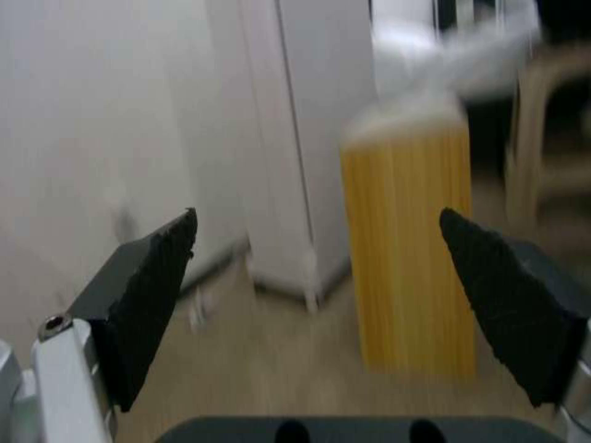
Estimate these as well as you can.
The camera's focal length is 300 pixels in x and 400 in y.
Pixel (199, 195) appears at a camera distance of 4 feet.
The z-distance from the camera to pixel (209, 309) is 4 feet.
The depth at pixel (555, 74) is 3 feet.
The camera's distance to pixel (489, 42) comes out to 5 feet.
